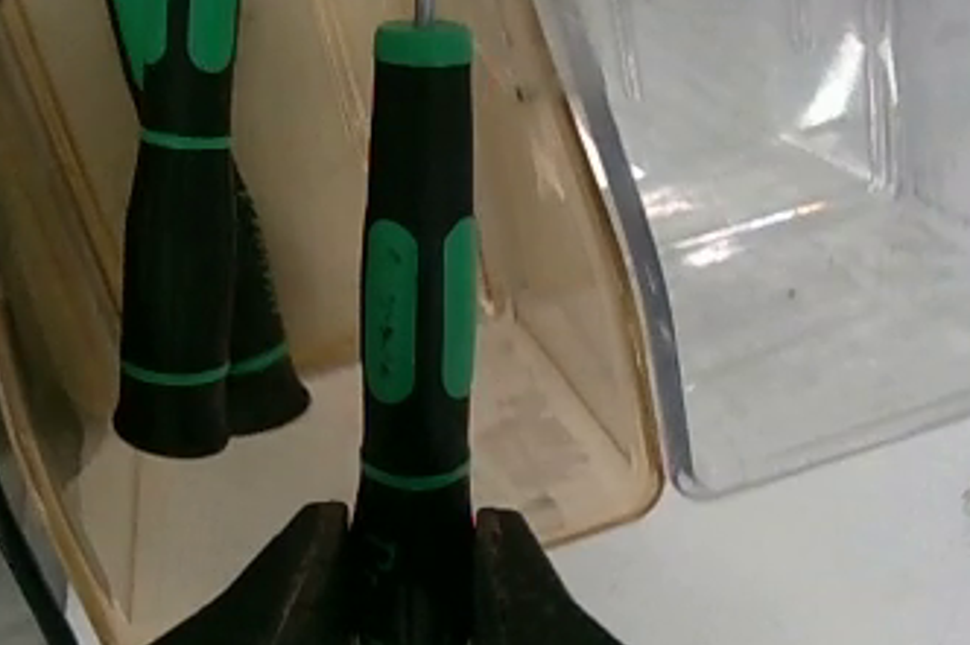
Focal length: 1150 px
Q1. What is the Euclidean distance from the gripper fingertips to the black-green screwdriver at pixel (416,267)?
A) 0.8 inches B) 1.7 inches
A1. B

